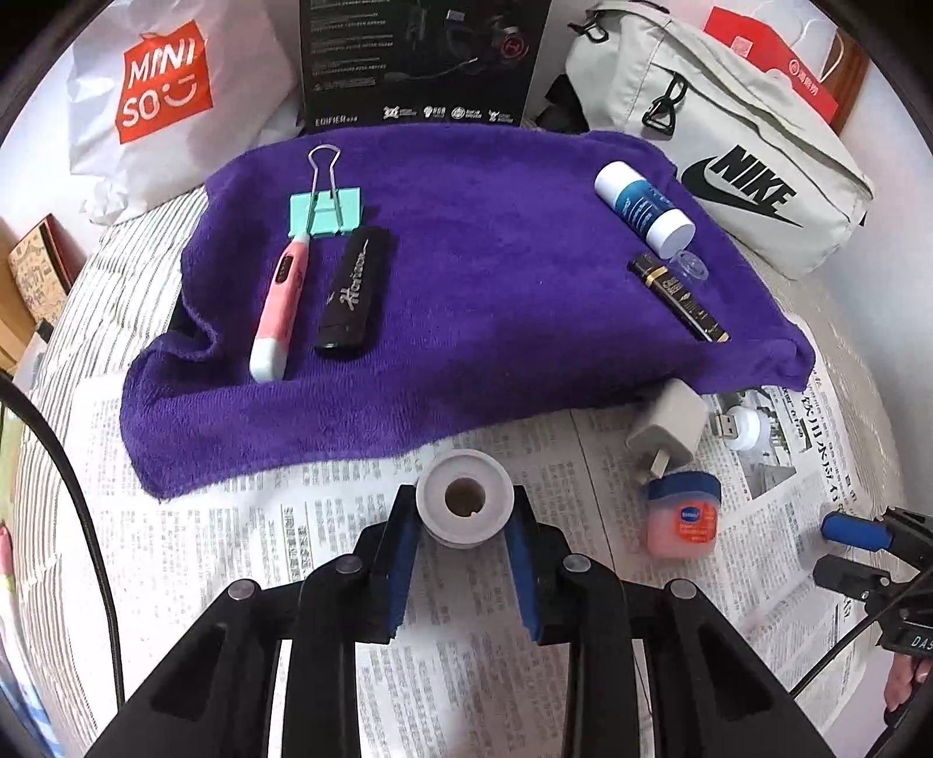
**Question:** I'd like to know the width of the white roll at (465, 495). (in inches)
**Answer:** 1.1in

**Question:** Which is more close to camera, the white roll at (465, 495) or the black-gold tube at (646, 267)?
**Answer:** the white roll

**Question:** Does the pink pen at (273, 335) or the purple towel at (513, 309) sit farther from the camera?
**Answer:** the purple towel

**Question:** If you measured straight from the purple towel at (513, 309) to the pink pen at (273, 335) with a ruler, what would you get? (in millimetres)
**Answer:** 108mm

